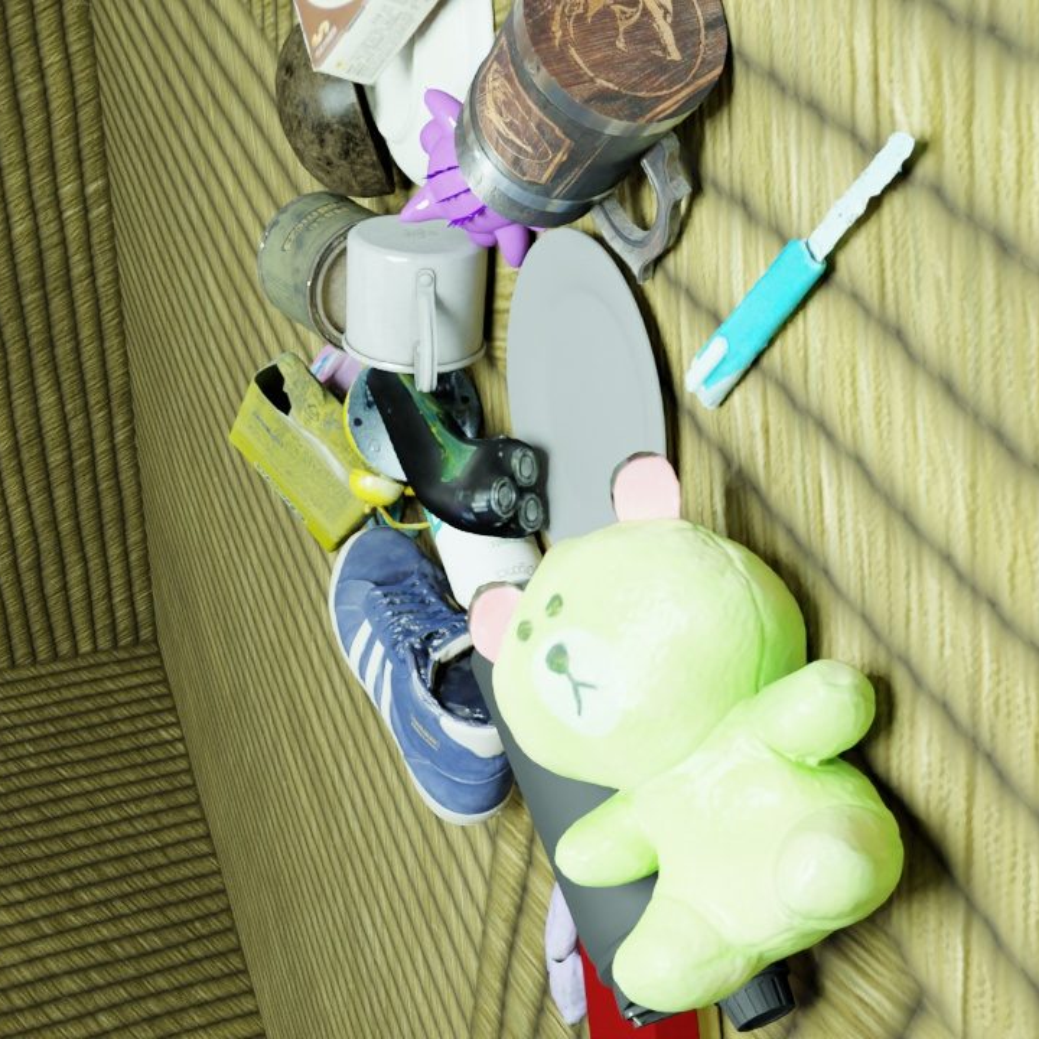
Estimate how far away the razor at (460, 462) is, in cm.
73.4
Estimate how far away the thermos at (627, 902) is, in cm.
59.0
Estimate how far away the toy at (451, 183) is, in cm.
68.1
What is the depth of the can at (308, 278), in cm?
86.7
